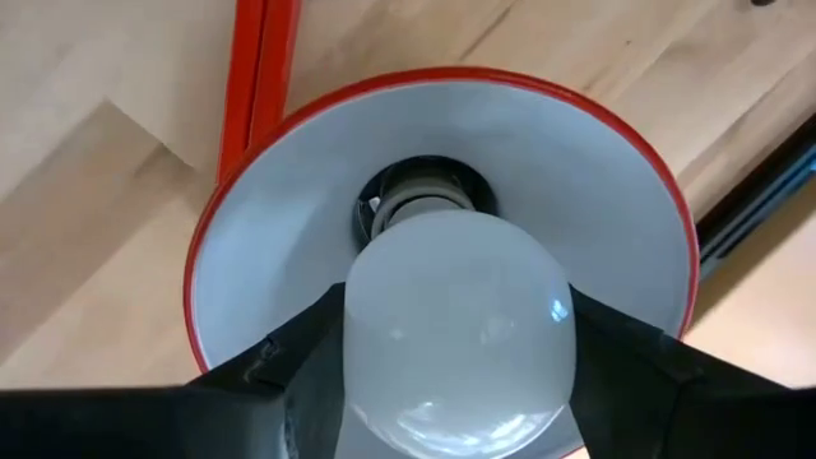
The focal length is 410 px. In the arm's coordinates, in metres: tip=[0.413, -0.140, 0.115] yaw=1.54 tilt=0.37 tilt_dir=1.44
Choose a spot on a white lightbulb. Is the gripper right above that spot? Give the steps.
White lightbulb: pixel (454, 318)
Spot straight below the gripper: (454, 300)
Error right in the image ≈ -0.010 m
Error up in the image ≈ 0.011 m (as if seen from straight overhead; perspective puts the point's pixel below the landing spot)
Image right, in the arm's axes = (cos(yaw), sin(yaw)) = (cos(1.54), sin(1.54)) = (0.031, 1.000)
Image up, in the arm's axes = (-sin(yaw), cos(yaw)) = (-1.000, 0.031)
Move = error right × image right + error up × image up = -0.010 × (0.031, 1.000) + 0.011 × (-1.000, 0.031) = (-0.011, -0.010) m
New position = tip + move = (0.413, -0.140) + (-0.011, -0.010) = (0.402, -0.150) m
Distance to move = √((-0.011)² + (-0.010)²) = 0.015 m
Lined up (within 0.02 m)? 0.015 < 0.02, so yes
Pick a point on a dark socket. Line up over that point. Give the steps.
Dark socket: pixel (427, 191)
Spot straight below the gripper: (454, 300)
Error right in the image ≈ 0.001 m
Error up in the image ≈ 0.024 m
Image right, in the arm's axes = (cos(yaw), sin(yaw)) = (cos(1.54), sin(1.54)) = (0.031, 1.000)
Image up, in the arm's axes = (-sin(yaw), cos(yaw)) = (-1.000, 0.031)
Move = error right × image right + error up × image up = 0.001 × (0.031, 1.000) + 0.024 × (-1.000, 0.031) = (-0.024, 0.002) m
New position = tip + move = (0.413, -0.140) + (-0.024, 0.002) = (0.389, -0.138) m
Distance to move = √((-0.024)² + 0.002²) = 0.024 m
Lined up already (within 0.02 m)? 0.024 ≥ 0.02, so no
